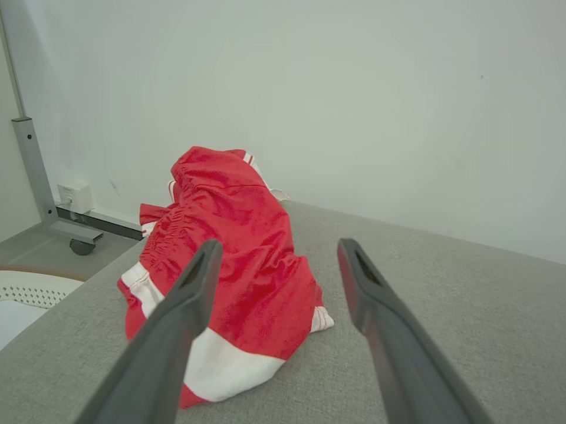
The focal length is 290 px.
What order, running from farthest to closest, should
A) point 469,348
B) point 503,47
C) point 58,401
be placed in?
point 503,47 > point 469,348 > point 58,401

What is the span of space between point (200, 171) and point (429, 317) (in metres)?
0.265

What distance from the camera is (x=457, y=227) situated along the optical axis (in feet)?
2.088

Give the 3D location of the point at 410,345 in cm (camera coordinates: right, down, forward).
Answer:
(2.7, 2.9, 6.4)

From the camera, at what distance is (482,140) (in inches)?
21.78

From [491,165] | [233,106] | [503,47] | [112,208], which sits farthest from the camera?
[112,208]

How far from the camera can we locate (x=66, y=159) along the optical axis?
33.63 inches

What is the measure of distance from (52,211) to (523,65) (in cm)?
116.8

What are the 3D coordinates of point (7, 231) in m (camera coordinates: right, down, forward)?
(-0.719, 0.051, 0.702)

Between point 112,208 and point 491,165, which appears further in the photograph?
point 112,208

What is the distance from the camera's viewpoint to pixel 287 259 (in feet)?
0.819

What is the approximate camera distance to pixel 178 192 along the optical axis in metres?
0.336

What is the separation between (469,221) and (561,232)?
0.174 meters

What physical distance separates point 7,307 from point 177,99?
1.874 feet

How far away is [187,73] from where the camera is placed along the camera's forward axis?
2.106ft

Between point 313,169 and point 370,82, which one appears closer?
point 370,82

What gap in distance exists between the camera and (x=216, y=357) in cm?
19.4

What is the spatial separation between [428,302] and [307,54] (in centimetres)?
49.7

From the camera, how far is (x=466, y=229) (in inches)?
24.94

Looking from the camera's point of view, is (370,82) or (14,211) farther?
(14,211)

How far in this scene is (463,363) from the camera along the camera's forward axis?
23.2cm

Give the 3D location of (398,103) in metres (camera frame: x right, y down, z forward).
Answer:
(0.224, -0.210, 0.565)

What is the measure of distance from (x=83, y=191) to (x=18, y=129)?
0.245m
